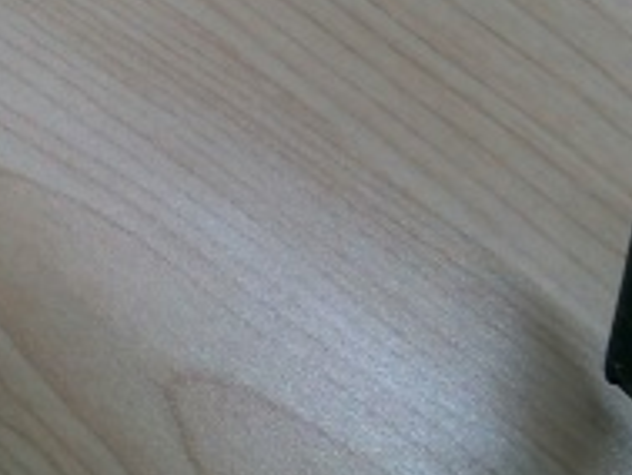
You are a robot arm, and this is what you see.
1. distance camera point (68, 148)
4.5 inches
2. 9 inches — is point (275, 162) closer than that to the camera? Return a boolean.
True
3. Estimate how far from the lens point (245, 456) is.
4.0 inches
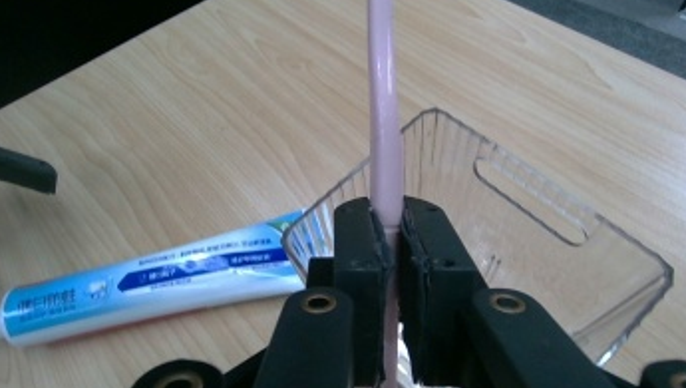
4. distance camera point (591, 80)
13.8 inches
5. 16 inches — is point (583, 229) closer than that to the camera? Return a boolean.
True
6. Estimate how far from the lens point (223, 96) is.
15.1 inches
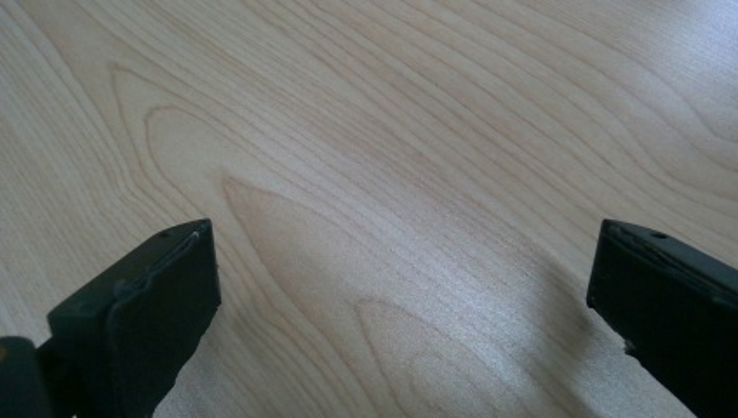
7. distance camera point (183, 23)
6.0 inches
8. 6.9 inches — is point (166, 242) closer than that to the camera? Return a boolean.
True
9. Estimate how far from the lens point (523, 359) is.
3.8 inches
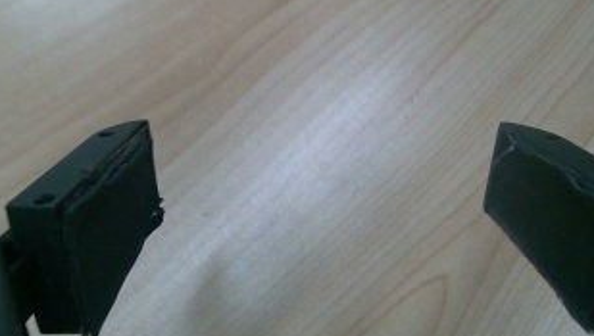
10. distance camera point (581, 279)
2.9 inches
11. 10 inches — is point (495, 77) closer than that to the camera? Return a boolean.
True
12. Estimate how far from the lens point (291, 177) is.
6.3 inches
